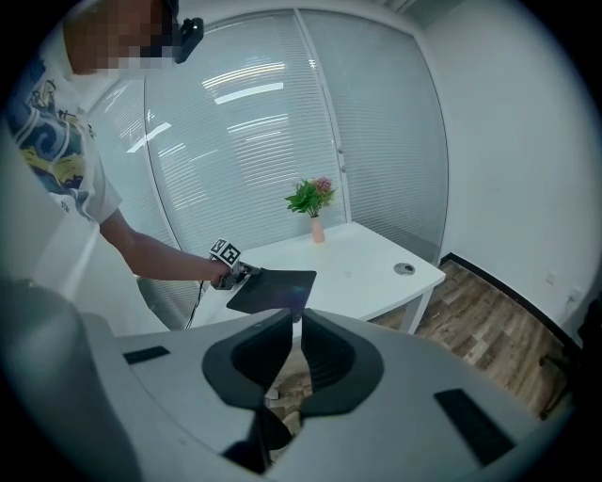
Along the viewing direction, how far away is point (427, 241)?
A: 42 inches
B: 9 inches
C: 20 inches
D: 88 inches
=> A
Along the viewing direction, how far away is point (233, 300)?
A: 134 inches
B: 17 inches
C: 68 inches
D: 34 inches
=> B
Along the viewing direction, how far away is point (352, 261)?
A: 12 inches
B: 33 inches
C: 20 inches
=> C
Along the viewing direction, how far away is point (240, 150)?
A: 52 inches
B: 26 inches
C: 103 inches
D: 205 inches
=> B
Along the viewing direction, how far away is point (277, 131)?
A: 14 inches
B: 26 inches
C: 46 inches
=> B
Along the viewing direction, how far away is point (285, 208)?
A: 20 inches
B: 32 inches
C: 49 inches
=> B
